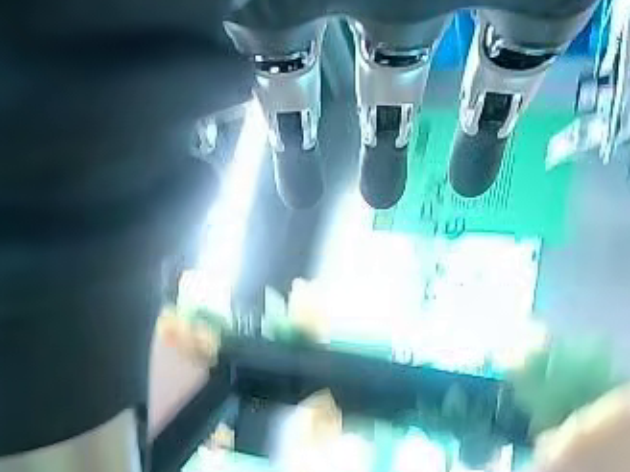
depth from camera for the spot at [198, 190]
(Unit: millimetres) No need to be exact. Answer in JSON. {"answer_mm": 75}
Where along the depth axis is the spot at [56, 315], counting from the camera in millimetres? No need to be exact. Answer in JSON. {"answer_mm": 70}
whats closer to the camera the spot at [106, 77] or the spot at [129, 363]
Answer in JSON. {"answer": "spot at [106, 77]"}
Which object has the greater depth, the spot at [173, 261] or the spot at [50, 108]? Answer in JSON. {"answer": "spot at [173, 261]"}
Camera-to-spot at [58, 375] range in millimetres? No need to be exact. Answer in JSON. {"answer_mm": 75}
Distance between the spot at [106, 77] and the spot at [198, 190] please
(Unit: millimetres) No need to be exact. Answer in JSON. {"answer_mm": 19}
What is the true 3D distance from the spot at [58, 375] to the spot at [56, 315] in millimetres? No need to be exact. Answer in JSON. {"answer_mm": 10}
